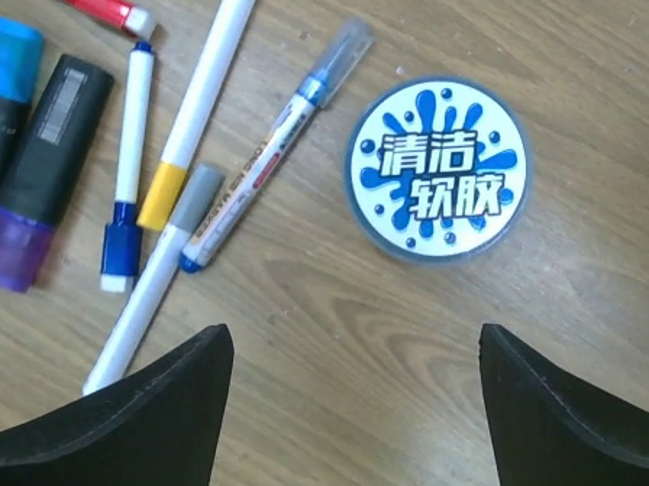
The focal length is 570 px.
What's the z-distance of point column 168, row 431 from the camera?
1: 175mm 2: 106mm
Answer: 2: 106mm
I want the depth gap: how far behind point column 519, row 433 is point column 357, row 483?
1: 57mm 2: 155mm 3: 94mm 4: 34mm
Answer: 2: 155mm
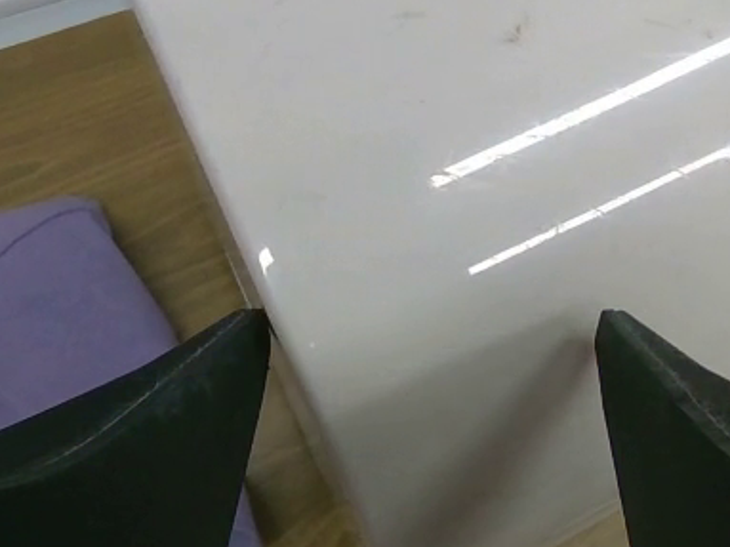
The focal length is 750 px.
What's the z-distance of point column 549, row 12 from the camera?
1: 333mm 2: 155mm
Answer: 2: 155mm
I want the depth gap: how far behind point column 675, row 382 is point column 387, row 126?
1: 46mm 2: 31mm
Answer: 1: 46mm
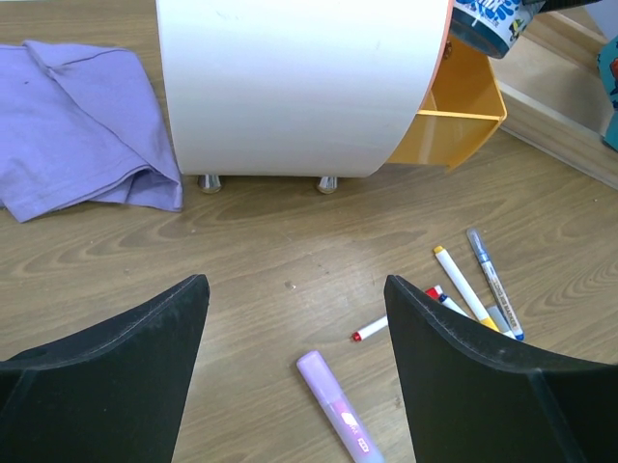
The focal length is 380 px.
What's the z-distance of point column 550, row 260 from the camera?
1: 216mm 2: 472mm
Answer: 2: 472mm
I want the depth gap: how far behind point column 323, row 387 is point column 314, row 204?
1: 135mm 2: 85mm
Answer: 2: 85mm
